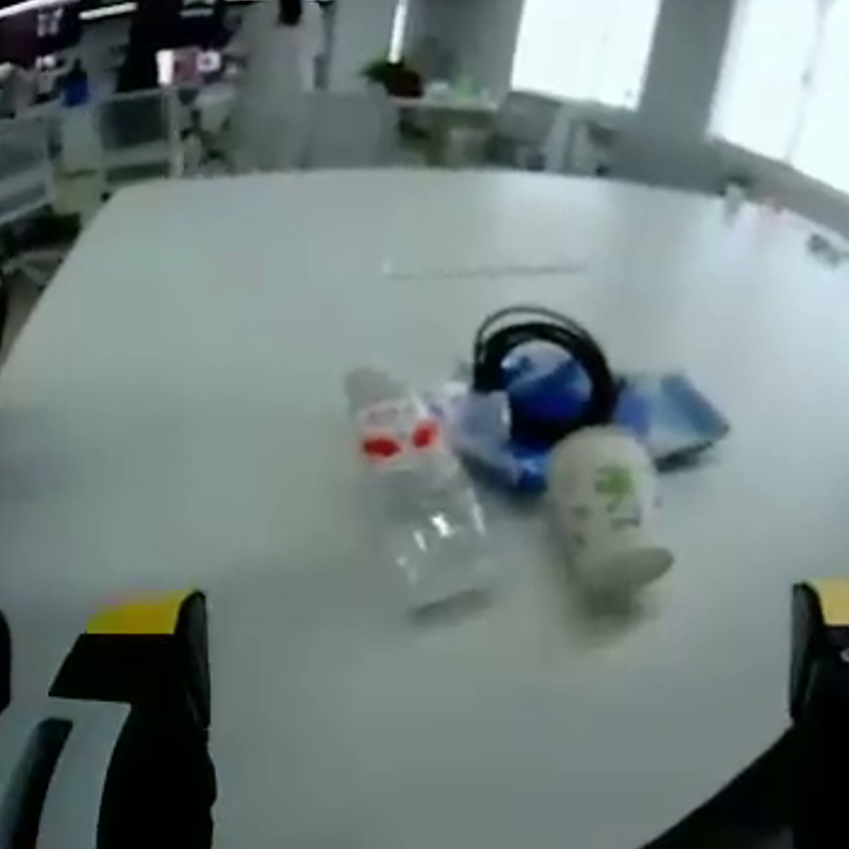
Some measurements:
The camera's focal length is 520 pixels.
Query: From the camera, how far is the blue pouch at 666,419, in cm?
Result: Approximately 42.1 cm.
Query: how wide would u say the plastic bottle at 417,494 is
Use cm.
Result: Approximately 5.4 cm.
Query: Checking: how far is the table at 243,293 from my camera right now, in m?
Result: Approximately 0.514 m.
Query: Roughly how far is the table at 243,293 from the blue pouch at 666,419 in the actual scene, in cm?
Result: Approximately 45.0 cm.
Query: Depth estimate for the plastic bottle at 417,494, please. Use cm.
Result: Approximately 26.8 cm.
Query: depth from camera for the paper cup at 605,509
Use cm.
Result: Approximately 26.4 cm.
